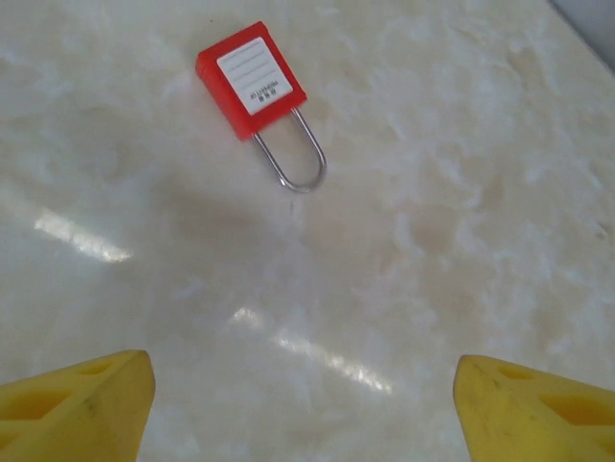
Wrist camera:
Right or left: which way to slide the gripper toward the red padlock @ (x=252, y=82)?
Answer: left
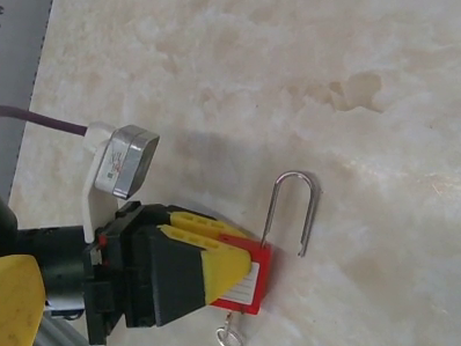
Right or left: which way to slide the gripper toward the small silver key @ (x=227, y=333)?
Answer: left
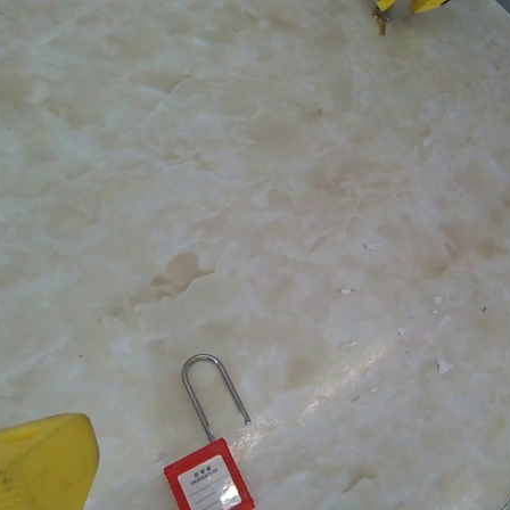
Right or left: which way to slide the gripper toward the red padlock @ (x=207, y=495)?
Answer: left
